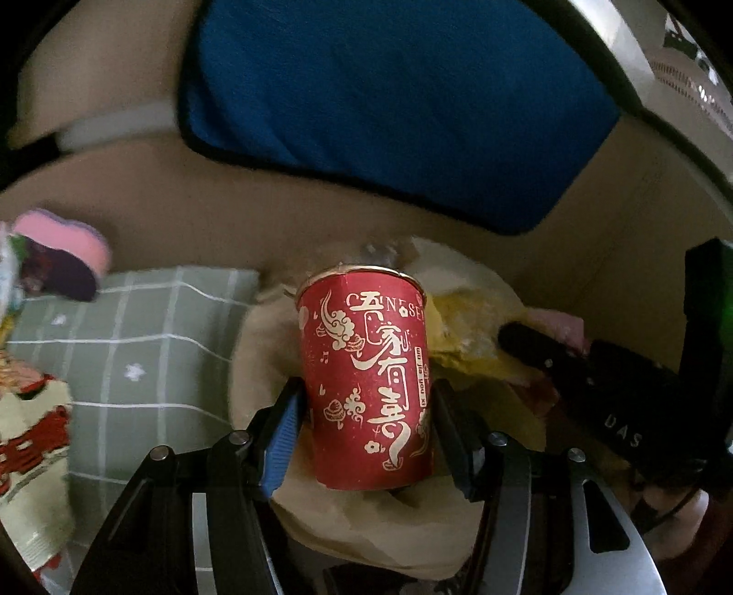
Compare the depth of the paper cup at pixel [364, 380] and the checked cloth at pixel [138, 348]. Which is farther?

The checked cloth.

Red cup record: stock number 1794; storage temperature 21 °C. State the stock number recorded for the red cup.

The stock number of the red cup is 1794.

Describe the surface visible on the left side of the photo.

It is a grey-green cloth with a pattern of pale lines and small stars.

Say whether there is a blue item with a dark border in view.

Yes, there is a blue item with a dark border at the top of the photo.

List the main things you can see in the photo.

In view are a red cup with gold designs, a grey-green checked cloth, a blue dark-edged item, a beige round bag or liner, a yellow crumpled item, a pink item and black gripper parts.

